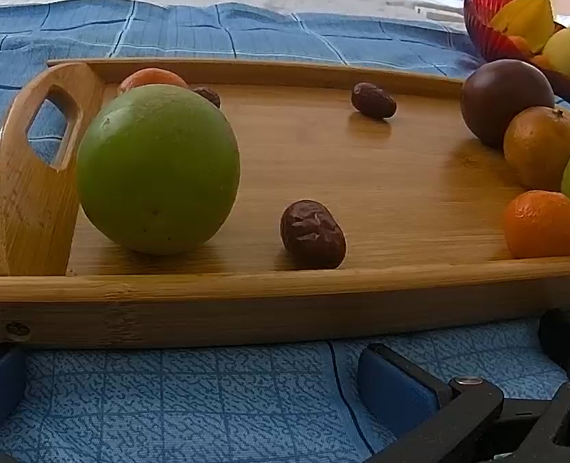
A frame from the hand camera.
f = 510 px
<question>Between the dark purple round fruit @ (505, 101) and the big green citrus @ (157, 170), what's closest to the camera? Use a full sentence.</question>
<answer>Between the dark purple round fruit @ (505, 101) and the big green citrus @ (157, 170), the one more in the foreground is the big green citrus.</answer>
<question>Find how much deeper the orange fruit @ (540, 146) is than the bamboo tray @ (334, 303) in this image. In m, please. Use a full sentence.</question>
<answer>The range offset of the orange fruit @ (540, 146) beyond the bamboo tray @ (334, 303) is 0.101 m.</answer>
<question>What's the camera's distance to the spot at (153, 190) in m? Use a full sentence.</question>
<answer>The z-distance from the camera to the spot at (153, 190) is 0.158 m.</answer>
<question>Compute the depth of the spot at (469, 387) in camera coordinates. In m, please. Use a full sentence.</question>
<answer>The scene depth at the spot at (469, 387) is 0.096 m.</answer>
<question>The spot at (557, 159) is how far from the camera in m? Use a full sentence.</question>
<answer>Seen from the camera, the spot at (557, 159) lies at a depth of 0.252 m.</answer>
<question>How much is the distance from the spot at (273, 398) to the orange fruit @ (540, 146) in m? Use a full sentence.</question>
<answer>A string stretched from the spot at (273, 398) to the orange fruit @ (540, 146) would measure 0.207 m.</answer>
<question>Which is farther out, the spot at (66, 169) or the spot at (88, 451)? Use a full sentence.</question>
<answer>For the spot at (66, 169) versus the spot at (88, 451), the deeper object is the spot at (66, 169).</answer>
